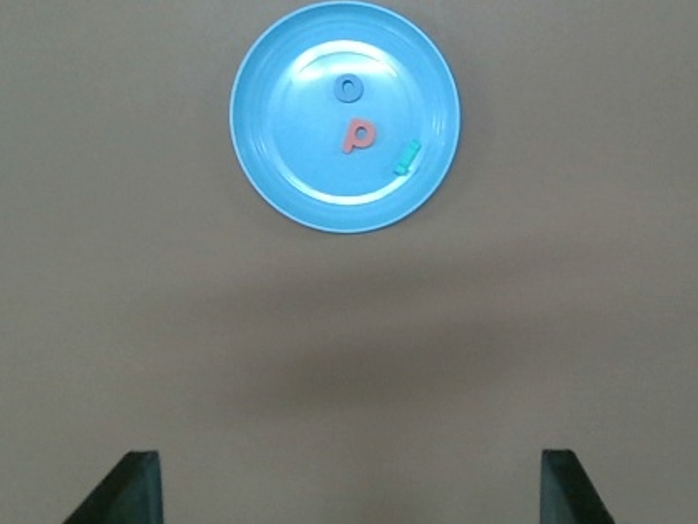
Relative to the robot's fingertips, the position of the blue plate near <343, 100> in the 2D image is higher.
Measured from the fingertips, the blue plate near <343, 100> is 44 centimeters away.
